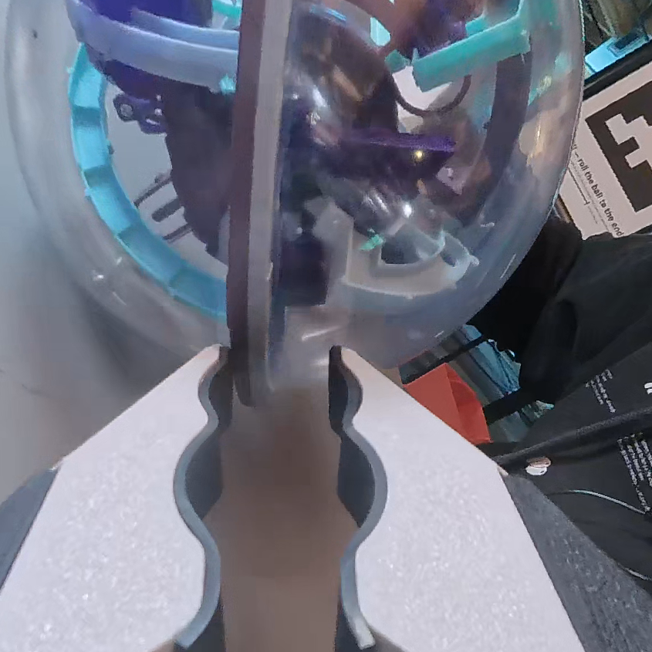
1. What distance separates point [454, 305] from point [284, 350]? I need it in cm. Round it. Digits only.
4
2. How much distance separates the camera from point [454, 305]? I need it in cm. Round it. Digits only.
15
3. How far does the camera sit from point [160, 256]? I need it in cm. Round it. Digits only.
14
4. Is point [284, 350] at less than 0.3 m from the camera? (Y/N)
Y.
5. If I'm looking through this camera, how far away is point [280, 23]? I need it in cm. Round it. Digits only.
11
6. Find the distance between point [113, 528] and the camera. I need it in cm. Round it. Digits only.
8
